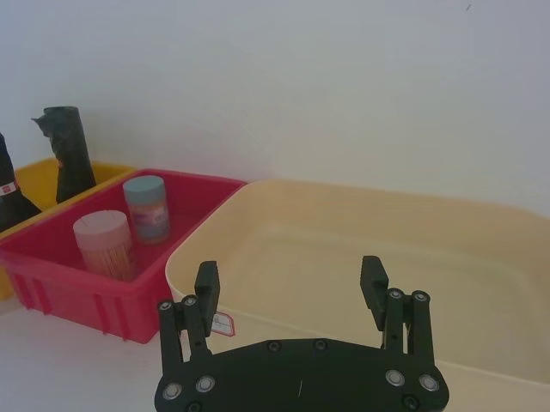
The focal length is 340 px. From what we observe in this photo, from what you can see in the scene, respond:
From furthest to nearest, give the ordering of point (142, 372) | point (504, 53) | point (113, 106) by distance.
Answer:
point (113, 106), point (504, 53), point (142, 372)

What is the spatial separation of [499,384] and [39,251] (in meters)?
0.413

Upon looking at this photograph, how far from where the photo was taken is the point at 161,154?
19.75 inches

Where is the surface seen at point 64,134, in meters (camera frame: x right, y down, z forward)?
(-0.278, -0.094, 0.440)

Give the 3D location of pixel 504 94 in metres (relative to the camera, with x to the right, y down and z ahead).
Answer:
(0.222, -0.108, 0.327)

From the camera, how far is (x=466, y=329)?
1.056 feet

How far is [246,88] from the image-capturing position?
1.367ft

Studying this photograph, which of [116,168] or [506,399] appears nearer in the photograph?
[506,399]

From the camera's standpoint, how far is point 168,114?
1.541 ft

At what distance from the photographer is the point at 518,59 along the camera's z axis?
308mm

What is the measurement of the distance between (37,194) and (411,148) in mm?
539

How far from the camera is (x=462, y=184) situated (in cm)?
38.4

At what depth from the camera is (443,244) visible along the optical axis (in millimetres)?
414

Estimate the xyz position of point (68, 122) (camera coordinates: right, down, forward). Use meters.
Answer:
(-0.272, -0.109, 0.438)

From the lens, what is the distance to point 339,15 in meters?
0.339

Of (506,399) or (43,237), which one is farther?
(43,237)

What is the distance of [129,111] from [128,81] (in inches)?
1.66

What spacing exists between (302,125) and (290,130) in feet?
0.057

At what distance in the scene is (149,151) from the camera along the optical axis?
1.657 feet

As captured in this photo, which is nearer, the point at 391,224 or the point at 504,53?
the point at 504,53

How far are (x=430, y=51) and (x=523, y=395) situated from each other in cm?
29.5

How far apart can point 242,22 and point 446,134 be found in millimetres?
258

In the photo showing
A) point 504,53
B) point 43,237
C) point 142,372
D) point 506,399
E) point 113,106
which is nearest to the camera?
point 506,399
